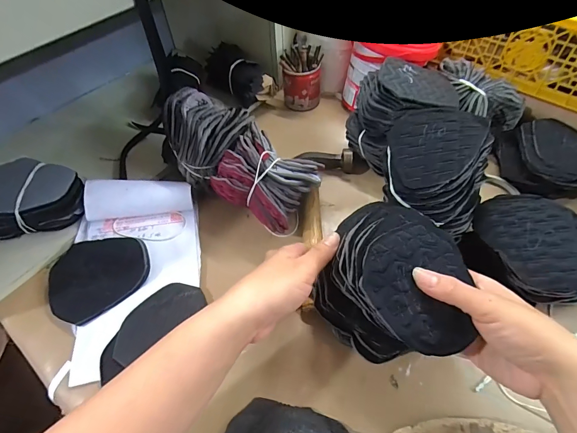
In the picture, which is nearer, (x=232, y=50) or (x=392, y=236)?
(x=392, y=236)

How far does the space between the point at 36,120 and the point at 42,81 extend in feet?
0.226

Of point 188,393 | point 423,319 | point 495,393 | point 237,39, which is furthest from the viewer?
point 237,39

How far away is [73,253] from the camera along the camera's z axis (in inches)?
15.51

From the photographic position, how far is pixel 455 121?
1.083 ft

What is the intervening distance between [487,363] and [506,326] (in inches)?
2.35

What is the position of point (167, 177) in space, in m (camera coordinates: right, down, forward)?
(-0.179, -0.057, 0.486)

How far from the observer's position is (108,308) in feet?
1.175

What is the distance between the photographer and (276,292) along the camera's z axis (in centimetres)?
25.0

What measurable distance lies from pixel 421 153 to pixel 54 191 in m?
0.421

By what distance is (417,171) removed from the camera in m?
0.321

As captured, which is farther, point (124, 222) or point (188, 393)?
point (124, 222)

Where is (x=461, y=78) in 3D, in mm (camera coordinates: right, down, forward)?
(234, -187, 445)

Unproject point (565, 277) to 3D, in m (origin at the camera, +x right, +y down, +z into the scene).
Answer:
(0.261, 0.057, 0.310)

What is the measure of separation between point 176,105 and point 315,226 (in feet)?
0.723

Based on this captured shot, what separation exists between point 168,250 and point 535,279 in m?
0.387

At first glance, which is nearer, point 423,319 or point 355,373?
point 423,319

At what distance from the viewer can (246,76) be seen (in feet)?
1.724

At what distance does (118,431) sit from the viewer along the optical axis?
0.201 m

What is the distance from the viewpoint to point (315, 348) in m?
0.336

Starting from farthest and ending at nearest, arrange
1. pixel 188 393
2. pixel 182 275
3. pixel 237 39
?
pixel 237 39 > pixel 182 275 > pixel 188 393

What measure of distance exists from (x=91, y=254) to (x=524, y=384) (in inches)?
17.19

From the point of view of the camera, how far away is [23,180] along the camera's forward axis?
1.311ft
